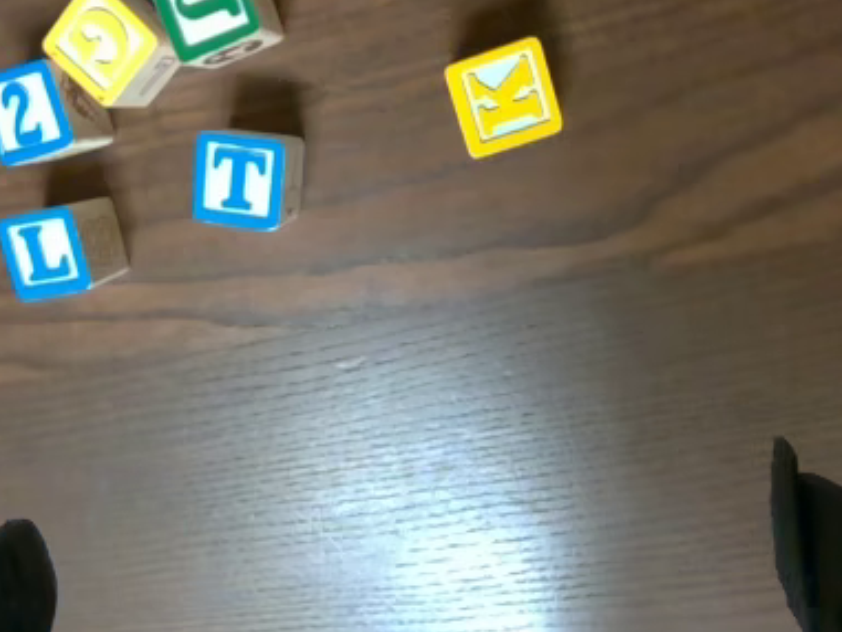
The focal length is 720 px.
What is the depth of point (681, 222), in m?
0.26
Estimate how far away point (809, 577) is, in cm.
8.8
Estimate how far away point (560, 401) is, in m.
0.28
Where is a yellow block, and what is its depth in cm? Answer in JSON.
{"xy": [102, 43], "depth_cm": 23.5}
